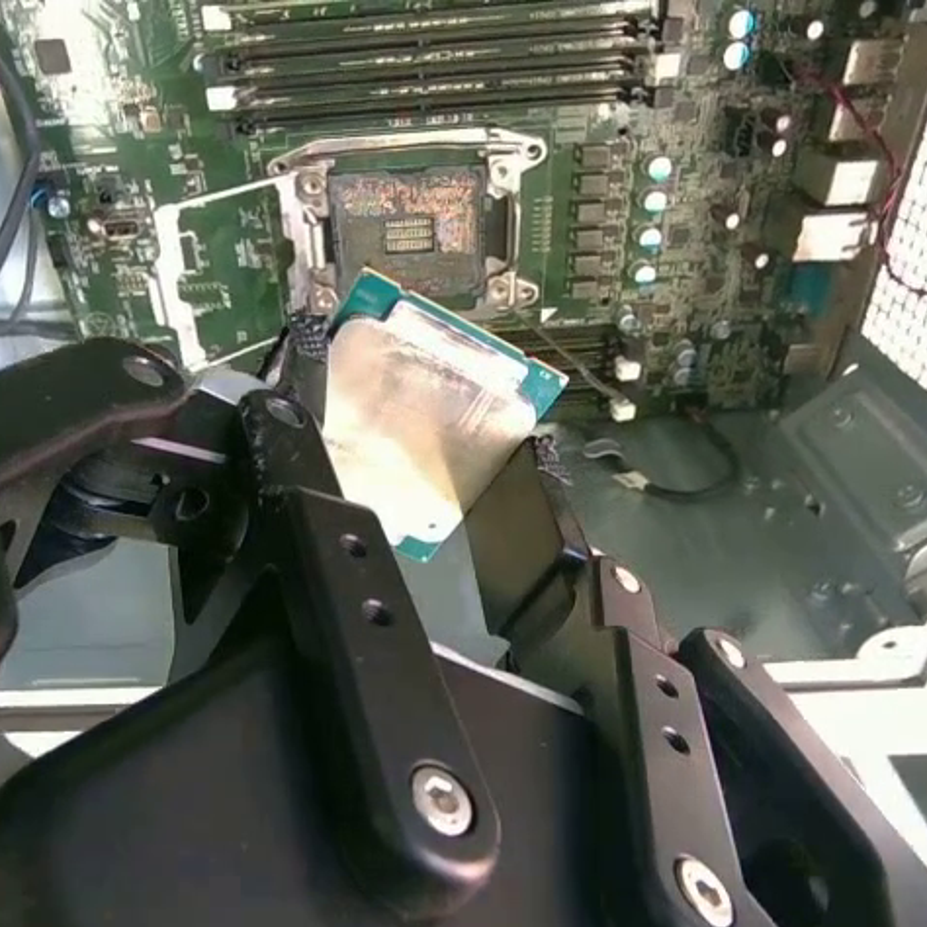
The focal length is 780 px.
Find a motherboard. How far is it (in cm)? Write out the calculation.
Location: (632, 184)
Opposite edges: (40, 209), (875, 209)
Span in pixels = 875 − 40 = 835 px
True span ≈ 30.4 cm
Depth = focal length × true span ÷ span in pixels = 780 × 30.4 ÷ 835 = 28.4 cm
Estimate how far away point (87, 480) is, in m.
0.099
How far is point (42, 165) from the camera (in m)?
0.289
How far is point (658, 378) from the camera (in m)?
0.337
